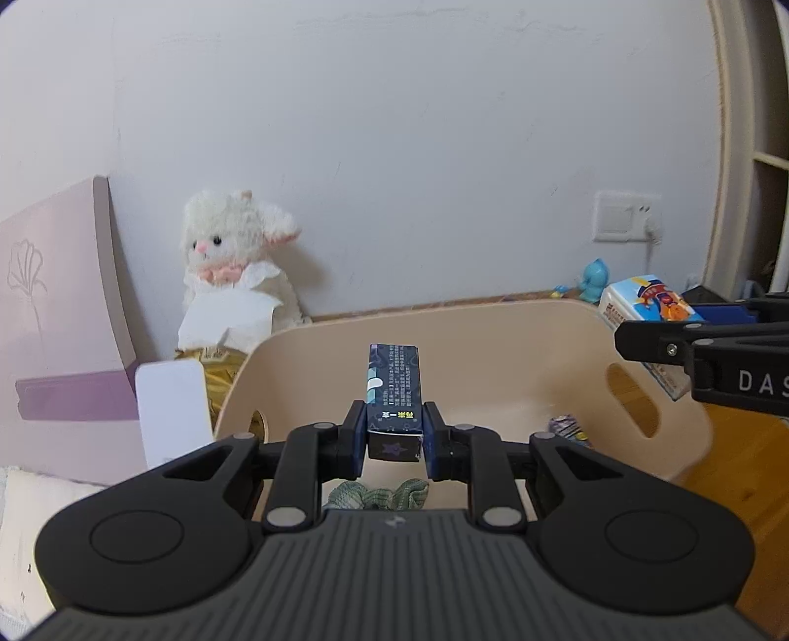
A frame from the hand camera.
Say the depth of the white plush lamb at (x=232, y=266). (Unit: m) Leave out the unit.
0.40
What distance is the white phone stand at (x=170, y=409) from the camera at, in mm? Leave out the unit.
240
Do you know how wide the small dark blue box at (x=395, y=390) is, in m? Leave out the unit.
0.02
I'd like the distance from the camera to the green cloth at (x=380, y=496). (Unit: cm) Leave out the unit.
24
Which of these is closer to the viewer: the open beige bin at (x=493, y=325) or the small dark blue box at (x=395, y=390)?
small dark blue box
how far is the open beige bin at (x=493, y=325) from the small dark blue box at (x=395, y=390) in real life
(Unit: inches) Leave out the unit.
8
